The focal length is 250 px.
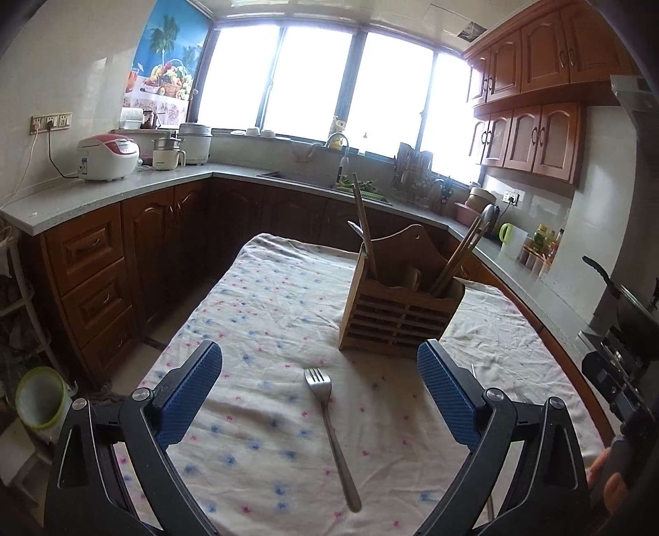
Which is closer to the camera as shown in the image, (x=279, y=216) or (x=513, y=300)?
(x=513, y=300)

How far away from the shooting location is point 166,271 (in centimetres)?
115.4

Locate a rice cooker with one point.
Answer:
(109, 157)

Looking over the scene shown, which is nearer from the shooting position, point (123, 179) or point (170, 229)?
point (123, 179)

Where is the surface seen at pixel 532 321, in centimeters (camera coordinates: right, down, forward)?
(64.2, 15.2, 54.3)

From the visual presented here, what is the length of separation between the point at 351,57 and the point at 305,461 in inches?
93.16

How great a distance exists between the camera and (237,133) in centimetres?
175.1

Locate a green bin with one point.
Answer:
(39, 398)

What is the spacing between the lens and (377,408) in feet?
0.863

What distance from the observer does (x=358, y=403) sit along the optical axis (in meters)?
0.267

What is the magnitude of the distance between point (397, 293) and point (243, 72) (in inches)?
92.09

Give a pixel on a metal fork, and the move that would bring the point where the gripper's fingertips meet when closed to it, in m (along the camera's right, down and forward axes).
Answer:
(332, 429), offset (0.016, 0.131, 0.099)

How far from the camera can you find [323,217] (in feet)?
4.534

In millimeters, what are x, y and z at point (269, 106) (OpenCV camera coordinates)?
(-399, -1382, 1799)

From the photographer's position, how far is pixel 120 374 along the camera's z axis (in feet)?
2.670

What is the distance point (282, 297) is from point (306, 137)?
6.007ft

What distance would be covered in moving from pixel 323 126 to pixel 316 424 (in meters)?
2.074

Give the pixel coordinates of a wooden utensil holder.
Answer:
[398, 318]

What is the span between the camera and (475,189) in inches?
58.94

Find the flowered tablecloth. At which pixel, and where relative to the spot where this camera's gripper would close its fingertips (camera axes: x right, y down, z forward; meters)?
(268, 313), offset (-0.075, 0.032, 0.257)

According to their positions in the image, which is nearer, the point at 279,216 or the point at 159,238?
the point at 159,238

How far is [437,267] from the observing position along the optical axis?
344 mm
